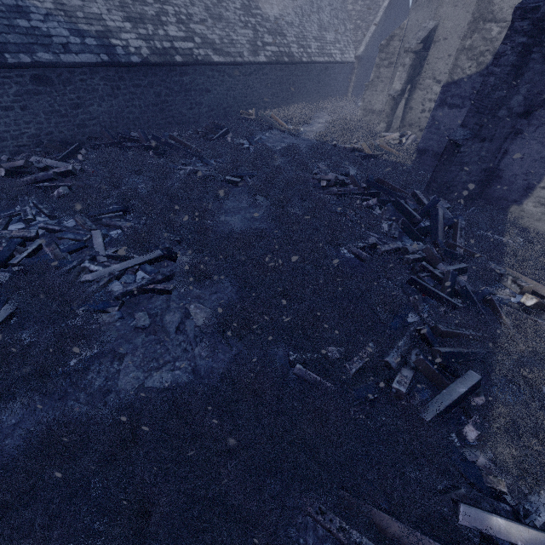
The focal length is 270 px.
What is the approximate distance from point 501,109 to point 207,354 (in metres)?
9.67

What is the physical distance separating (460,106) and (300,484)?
1292 cm

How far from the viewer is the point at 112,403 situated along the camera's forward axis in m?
3.83

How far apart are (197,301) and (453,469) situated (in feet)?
14.8

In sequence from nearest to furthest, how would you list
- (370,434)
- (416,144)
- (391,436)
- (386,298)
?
(391,436)
(370,434)
(386,298)
(416,144)

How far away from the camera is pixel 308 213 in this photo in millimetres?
8250

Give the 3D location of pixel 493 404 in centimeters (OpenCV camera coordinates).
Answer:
(325, 193, 400)

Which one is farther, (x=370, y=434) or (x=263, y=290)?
(x=263, y=290)

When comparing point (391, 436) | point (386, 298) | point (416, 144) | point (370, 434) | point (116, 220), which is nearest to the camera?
point (391, 436)

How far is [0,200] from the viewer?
711 cm

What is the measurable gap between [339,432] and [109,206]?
7.97 meters

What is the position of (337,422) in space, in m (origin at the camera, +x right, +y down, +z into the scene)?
(0.85, 1.96, 3.55)

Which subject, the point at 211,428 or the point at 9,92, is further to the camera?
the point at 9,92

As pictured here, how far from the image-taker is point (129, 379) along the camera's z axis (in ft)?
13.3

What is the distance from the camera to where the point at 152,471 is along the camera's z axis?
126 inches

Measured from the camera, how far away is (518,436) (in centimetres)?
353

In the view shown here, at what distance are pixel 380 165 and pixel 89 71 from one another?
11462 mm

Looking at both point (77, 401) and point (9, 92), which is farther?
point (9, 92)

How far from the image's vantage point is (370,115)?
17.7 meters

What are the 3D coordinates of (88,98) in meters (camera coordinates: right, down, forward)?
(-6.81, -6.44, 10.07)

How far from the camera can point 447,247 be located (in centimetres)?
678

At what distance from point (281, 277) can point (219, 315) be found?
4.68ft

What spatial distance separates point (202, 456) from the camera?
2.99m
